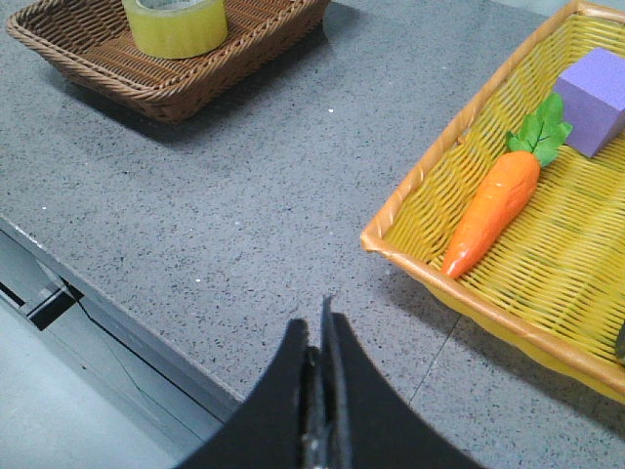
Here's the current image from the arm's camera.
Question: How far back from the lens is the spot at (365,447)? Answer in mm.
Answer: Its depth is about 64mm.

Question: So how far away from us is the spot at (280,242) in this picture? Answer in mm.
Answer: I'd say 395mm.

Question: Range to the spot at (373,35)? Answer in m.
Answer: That's 0.615m.

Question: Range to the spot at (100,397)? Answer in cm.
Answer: About 109.4cm.

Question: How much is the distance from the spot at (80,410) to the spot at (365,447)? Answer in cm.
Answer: roughly 120.2cm

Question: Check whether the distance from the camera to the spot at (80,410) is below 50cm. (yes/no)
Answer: No.

